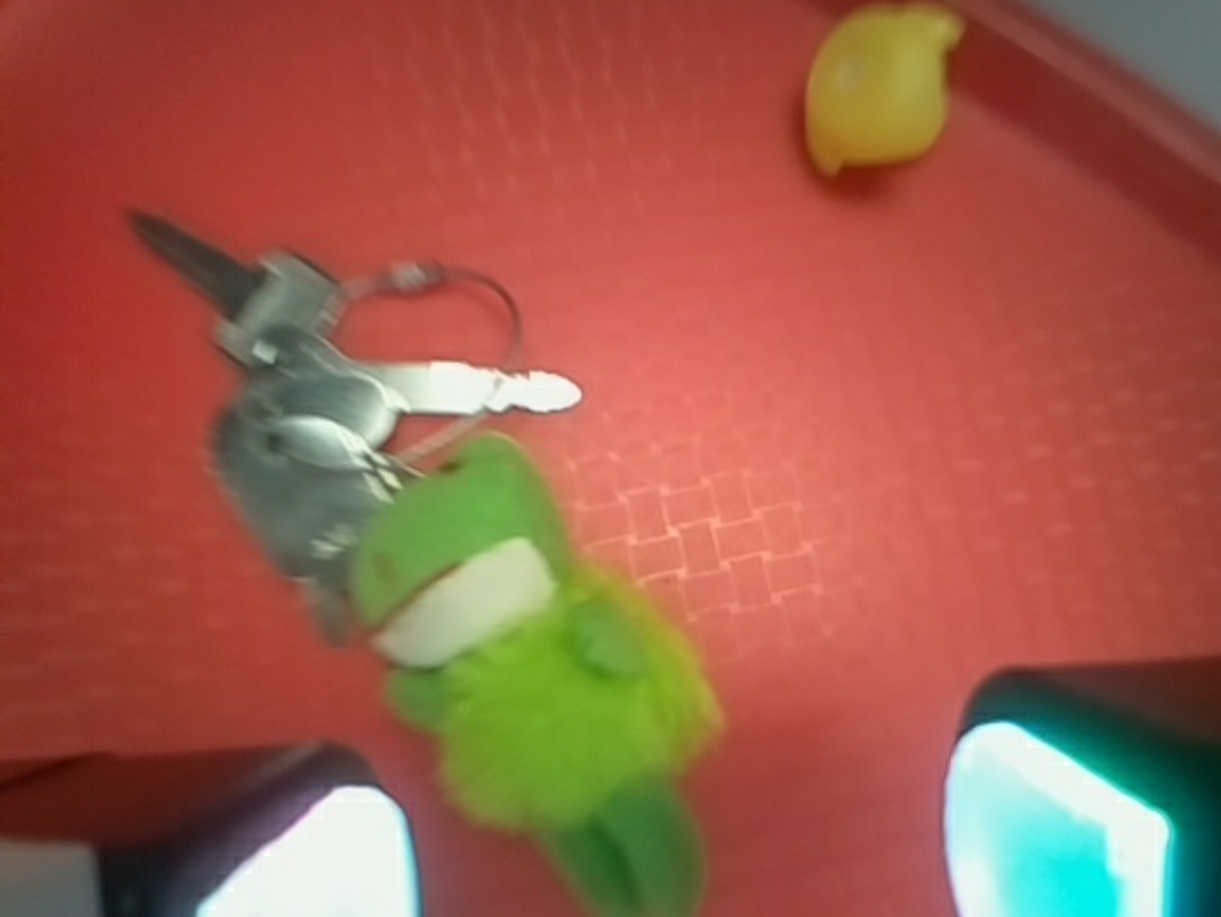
Is the breadth of the green animal smaller than 4 inches?
Yes.
From where this photo was taken, how far away is the green animal?
Around 4.0 inches.
Estimate the physical length of the green animal from the picture.
Around 2.8 inches.
